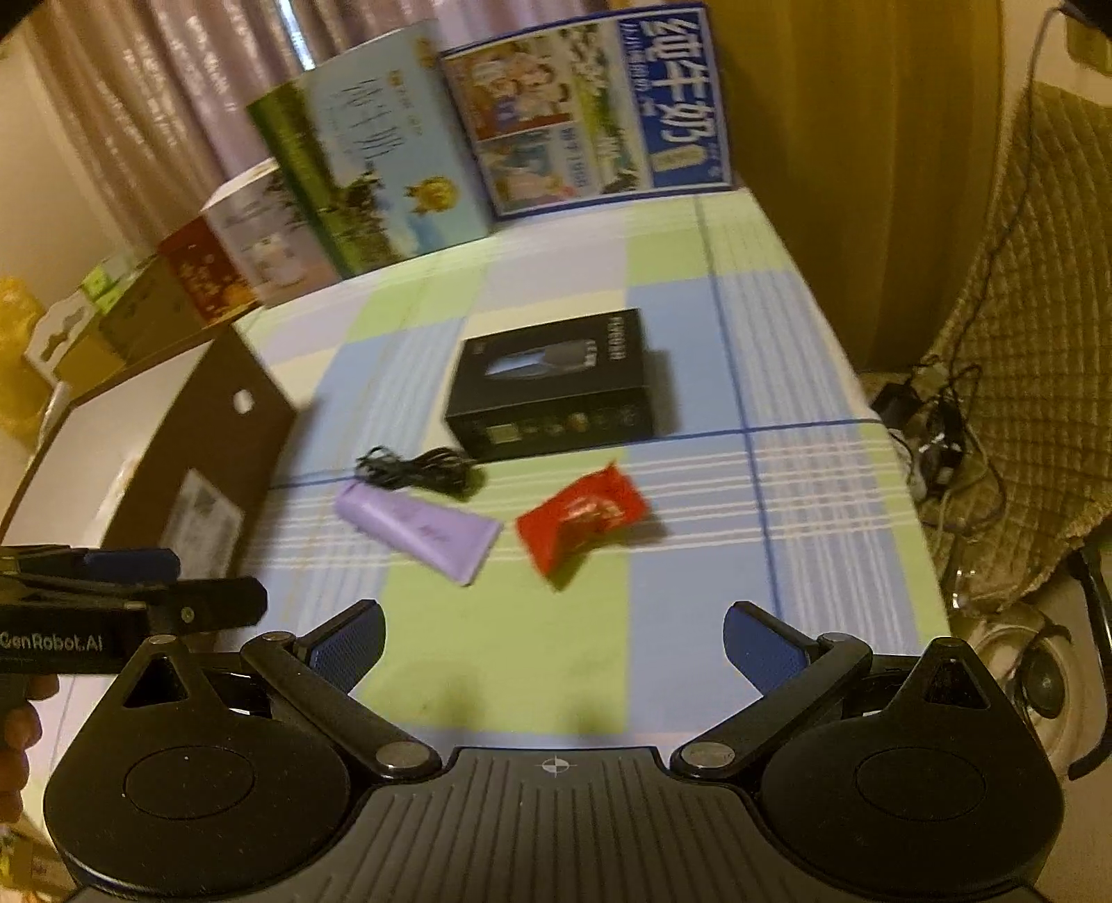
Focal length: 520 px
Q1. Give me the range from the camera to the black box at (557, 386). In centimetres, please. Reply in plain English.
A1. Along the camera's viewing axis, the black box at (557, 386) is 30.4cm out.

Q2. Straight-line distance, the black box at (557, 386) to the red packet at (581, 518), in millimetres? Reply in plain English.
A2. Straight-line distance, the black box at (557, 386) to the red packet at (581, 518): 85mm.

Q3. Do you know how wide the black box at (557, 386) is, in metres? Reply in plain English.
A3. For the black box at (557, 386), the width is 0.123m.

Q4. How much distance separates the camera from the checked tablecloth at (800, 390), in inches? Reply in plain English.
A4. The camera is separated from the checked tablecloth at (800, 390) by 12.3in.

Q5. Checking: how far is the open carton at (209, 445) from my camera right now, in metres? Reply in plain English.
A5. From the lens, the open carton at (209, 445) is about 0.325m away.

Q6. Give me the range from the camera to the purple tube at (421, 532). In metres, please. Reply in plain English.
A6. The z-distance from the camera to the purple tube at (421, 532) is 0.302m.

